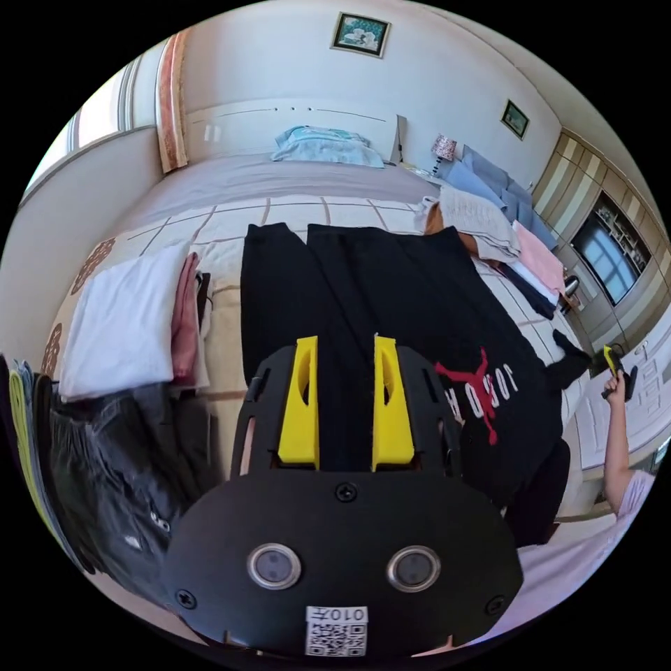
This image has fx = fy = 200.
Measured from the camera, the point at (470,251) is 51.3 centimeters away.
The point at (407,219) has a depth from the camera of 59.8 centimeters.
The real-world distance between the point at (259,184) and the point at (407,219) is approximately 63.2 centimeters.
Relative to the camera, the point at (469,423) is deeper than the point at (190,307) by 3.4 centimeters.
A straight line from the point at (470,251) to the point at (292,329) would be 61.4 centimeters long.
Between the point at (259,184) and the point at (292,329), the more distant from the lens is the point at (259,184).
